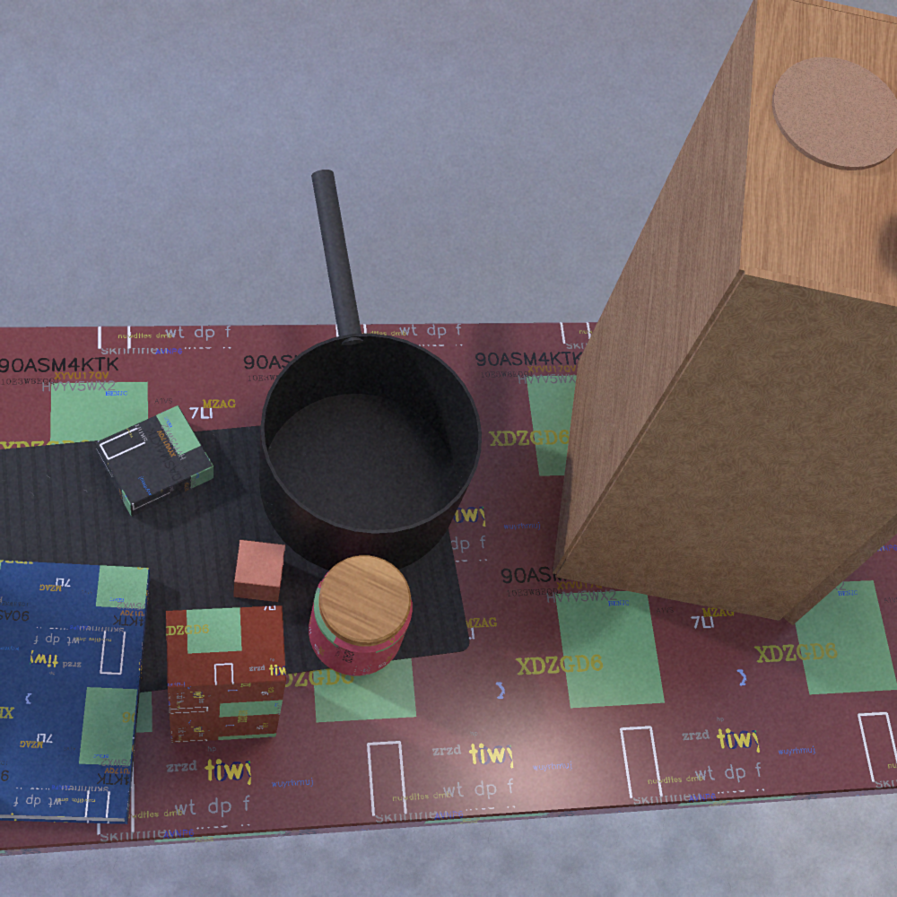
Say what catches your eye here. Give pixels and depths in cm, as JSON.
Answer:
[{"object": "jar", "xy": [360, 615], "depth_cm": 126.8}, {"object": "cube", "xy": [258, 570], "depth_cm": 133.0}]

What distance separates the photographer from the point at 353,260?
1.893m

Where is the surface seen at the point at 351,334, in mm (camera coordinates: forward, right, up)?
(1364, -90, 106)

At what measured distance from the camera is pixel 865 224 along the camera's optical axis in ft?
3.145

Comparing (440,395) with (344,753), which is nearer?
(344,753)

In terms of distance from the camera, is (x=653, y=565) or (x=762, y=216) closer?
(x=762, y=216)

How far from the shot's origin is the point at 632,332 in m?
1.250

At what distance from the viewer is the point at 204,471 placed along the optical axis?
137.9 centimetres

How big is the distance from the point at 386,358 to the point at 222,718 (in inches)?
14.81

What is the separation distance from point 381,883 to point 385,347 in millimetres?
982

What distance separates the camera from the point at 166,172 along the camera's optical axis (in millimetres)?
1685

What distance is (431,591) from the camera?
139.0cm

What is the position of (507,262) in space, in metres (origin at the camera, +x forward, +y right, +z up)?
(1.934, 0.077, 0.244)

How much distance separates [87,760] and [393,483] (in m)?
0.385

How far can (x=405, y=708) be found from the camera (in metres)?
1.340

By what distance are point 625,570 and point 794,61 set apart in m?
0.535

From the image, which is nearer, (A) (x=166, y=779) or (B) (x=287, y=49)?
(A) (x=166, y=779)

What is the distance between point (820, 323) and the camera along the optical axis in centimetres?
96.3
